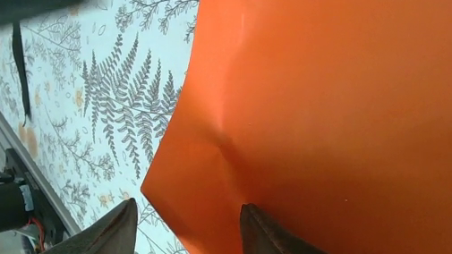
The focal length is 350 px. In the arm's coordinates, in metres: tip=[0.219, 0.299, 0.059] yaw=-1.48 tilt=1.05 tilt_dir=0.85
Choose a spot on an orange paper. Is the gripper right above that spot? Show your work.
Orange paper: at (326, 113)
Going straight down, the gripper lands at: (232, 198)
Gap right in the picture ~ 0.038 m
Gap up in the picture ~ 0.041 m
Picture right, in the arm's axes = (cos(yaw), sin(yaw)) = (cos(-1.48), sin(-1.48)) = (0.091, -0.996)
Picture up, in the arm's axes = (-sin(yaw), cos(yaw)) = (0.996, 0.091)
Move = gap right * picture right + gap up * picture up = 0.038 * (0.091, -0.996) + 0.041 * (0.996, 0.091) = (0.044, -0.034) m
Target = tip + move = (0.219, 0.299) + (0.044, -0.034) = (0.263, 0.265) m
Distance to move = sqrt(0.044**2 + (-0.034)**2) = 0.056 m
Lined up (within 0.02 m)? 0.056 >= 0.02, so no
